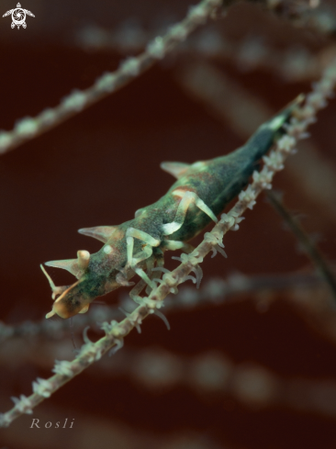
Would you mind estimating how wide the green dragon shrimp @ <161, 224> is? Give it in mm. 3 millimeters
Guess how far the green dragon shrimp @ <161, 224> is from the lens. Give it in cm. 2.7 centimeters
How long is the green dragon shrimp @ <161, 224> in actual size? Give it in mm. 17 millimeters
